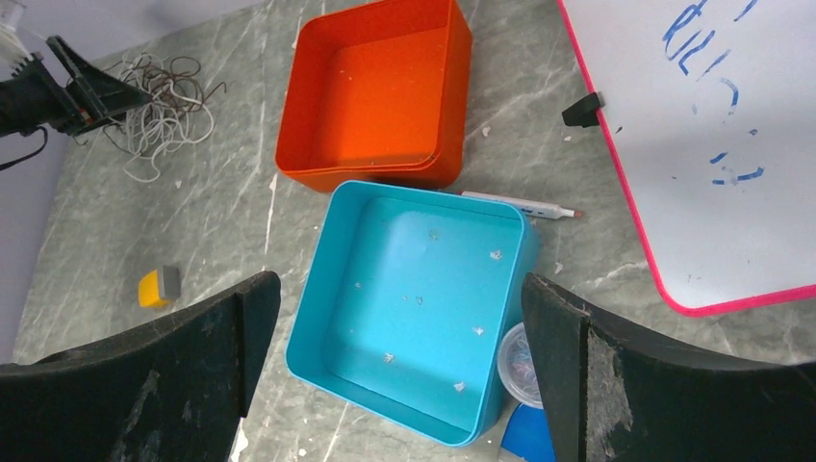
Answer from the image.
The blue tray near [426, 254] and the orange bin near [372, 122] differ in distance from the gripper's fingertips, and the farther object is the orange bin.
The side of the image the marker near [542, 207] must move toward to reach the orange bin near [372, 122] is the left.
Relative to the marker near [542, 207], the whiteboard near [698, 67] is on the right in the image.
